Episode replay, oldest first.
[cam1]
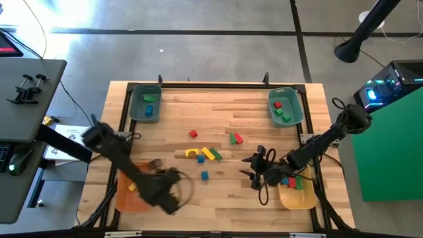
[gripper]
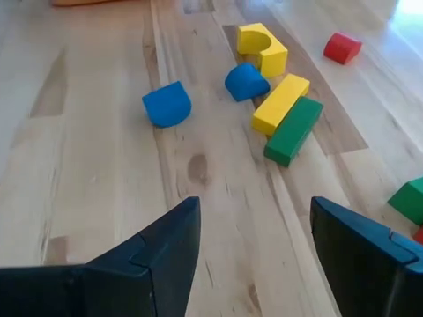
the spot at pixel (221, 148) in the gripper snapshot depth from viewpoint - 0.250 m
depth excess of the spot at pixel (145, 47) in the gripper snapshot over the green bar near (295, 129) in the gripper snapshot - 0.104 m
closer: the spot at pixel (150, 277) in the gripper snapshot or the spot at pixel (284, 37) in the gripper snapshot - the spot at pixel (150, 277) in the gripper snapshot
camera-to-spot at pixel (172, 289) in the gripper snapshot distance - 0.074 m
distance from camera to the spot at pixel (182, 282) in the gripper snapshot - 0.082 m
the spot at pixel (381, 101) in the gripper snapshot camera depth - 0.282 m
